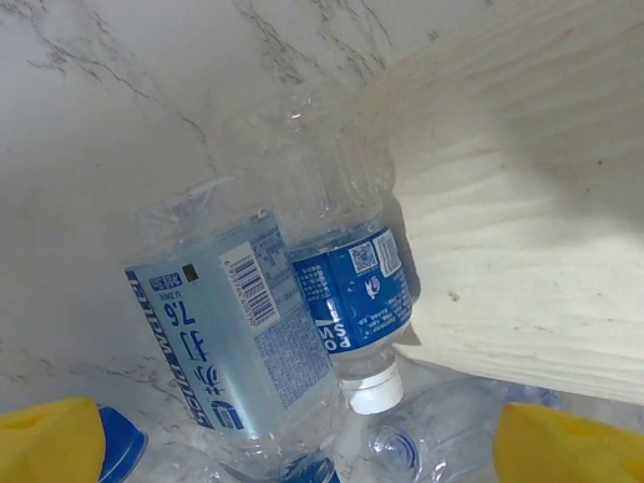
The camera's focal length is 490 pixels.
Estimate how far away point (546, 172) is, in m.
0.185
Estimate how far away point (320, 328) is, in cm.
22.2
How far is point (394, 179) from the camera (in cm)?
24.9
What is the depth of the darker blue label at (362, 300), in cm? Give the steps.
Real size ~ 4.5 cm
Opposite edges: (342, 248), (377, 340)
Apparent size = sqrt((377 - 342)**2 + (340 - 248)**2) = 98 px
Depth = focal length * real size / apparent size = 490 * 4.5 / 98 = 22.5 cm
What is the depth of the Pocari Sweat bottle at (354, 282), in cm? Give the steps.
Real size ~ 17.4 cm
Opposite edges: (277, 97), (401, 393)
Apparent size = sqrt((401 - 277)**2 + (393 - 97)**2) = 321 px
Depth = focal length * real size / apparent size = 490 * 17.4 / 321 = 26.6 cm
